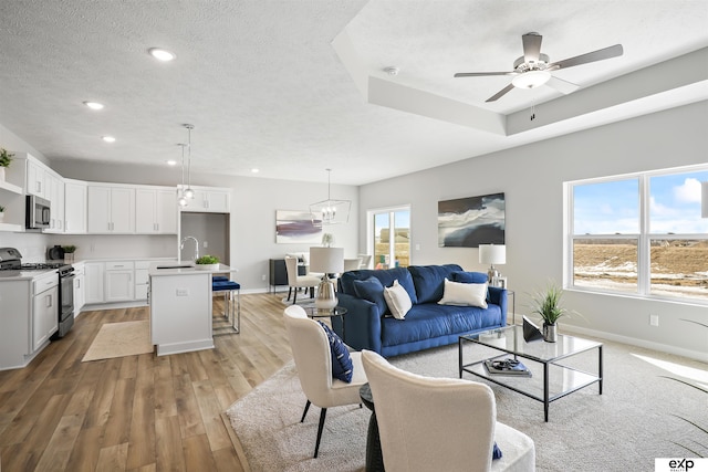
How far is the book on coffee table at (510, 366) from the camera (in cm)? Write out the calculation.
Endpoints: (483, 365), (528, 368)
True size: about 35.8 cm
Apparent size = sqrt((528 - 483)^2 + (368 - 365)^2) = 45 px
Focal length: about 370 px
Distance = focal length * true size / apparent size = 370 * 35.8 / 45 = 294.4 cm
